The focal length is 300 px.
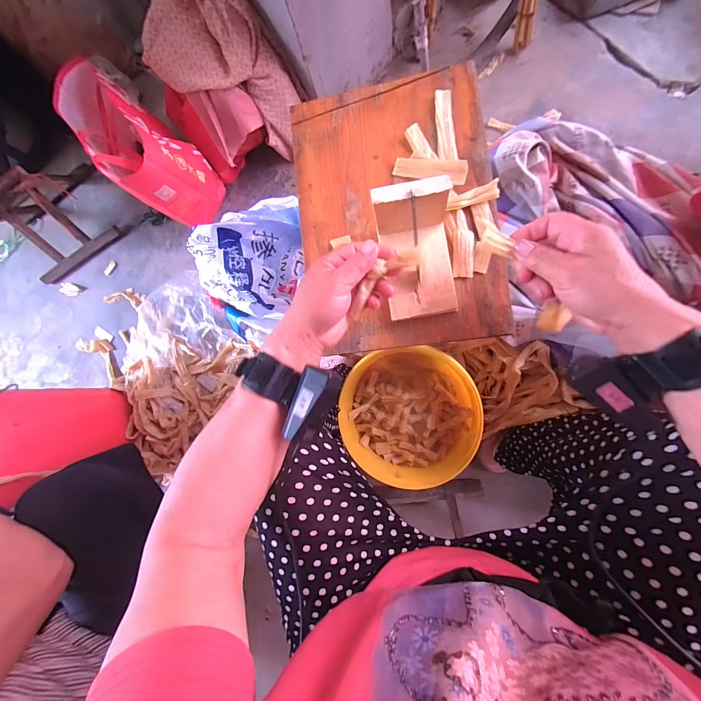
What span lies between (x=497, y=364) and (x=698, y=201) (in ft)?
1.282

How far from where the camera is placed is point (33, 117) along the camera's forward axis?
82.2 cm

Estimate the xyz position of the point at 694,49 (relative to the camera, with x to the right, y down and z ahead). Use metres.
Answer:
(0.790, -0.692, 0.687)

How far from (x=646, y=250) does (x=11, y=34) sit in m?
1.534

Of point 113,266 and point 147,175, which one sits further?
point 113,266

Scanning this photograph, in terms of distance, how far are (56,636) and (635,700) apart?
794 mm

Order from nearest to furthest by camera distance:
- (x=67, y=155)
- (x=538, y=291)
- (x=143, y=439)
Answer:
(x=538, y=291)
(x=143, y=439)
(x=67, y=155)

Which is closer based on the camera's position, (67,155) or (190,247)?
(190,247)

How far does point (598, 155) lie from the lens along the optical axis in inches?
22.42

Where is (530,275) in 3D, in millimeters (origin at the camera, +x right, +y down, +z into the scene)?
(168, -70, 279)

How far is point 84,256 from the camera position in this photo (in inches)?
35.96

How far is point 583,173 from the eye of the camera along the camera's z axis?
563 mm

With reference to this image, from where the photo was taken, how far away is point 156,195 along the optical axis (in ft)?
2.214

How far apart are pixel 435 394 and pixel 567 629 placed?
0.379 m

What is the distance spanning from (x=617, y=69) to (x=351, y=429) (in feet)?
3.389

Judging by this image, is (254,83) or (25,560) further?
(254,83)

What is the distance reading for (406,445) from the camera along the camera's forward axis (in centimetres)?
61.1

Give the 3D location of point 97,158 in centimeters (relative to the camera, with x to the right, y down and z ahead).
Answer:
(-54.1, -41.1, 64.0)

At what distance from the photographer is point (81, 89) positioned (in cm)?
70.3

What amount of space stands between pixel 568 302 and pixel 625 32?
3.194 feet

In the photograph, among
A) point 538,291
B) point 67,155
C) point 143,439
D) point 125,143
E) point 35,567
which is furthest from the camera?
point 67,155

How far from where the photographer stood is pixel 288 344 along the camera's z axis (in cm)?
28.1

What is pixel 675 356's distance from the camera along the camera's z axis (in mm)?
213
